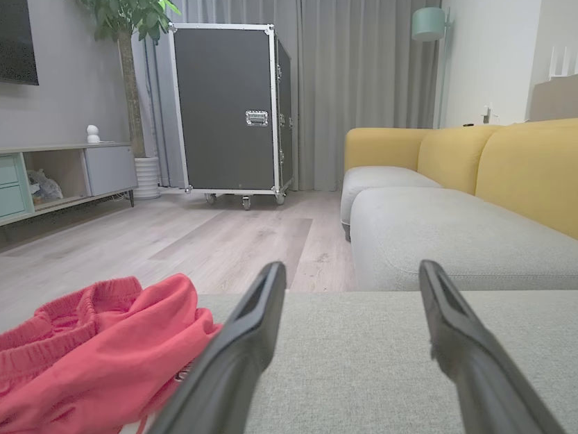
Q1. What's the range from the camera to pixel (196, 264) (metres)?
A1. approximately 1.686 m

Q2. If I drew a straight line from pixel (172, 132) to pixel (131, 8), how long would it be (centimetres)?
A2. approximately 114.9 cm

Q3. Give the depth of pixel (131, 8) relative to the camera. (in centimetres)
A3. approximately 296.0 cm

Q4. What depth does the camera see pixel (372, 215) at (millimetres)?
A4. approximately 1129 mm

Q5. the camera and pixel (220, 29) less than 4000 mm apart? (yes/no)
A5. yes

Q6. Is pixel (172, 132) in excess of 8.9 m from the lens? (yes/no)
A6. no

